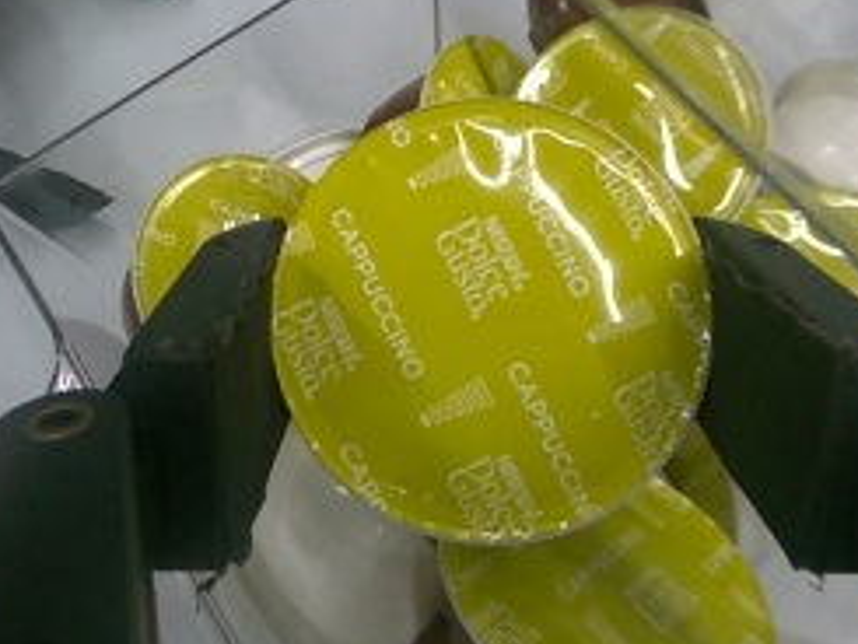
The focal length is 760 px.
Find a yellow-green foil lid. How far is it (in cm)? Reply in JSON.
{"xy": [488, 316], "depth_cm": 8.7}
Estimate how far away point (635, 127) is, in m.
0.15
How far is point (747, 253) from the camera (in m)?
0.09
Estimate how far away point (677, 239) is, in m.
0.09
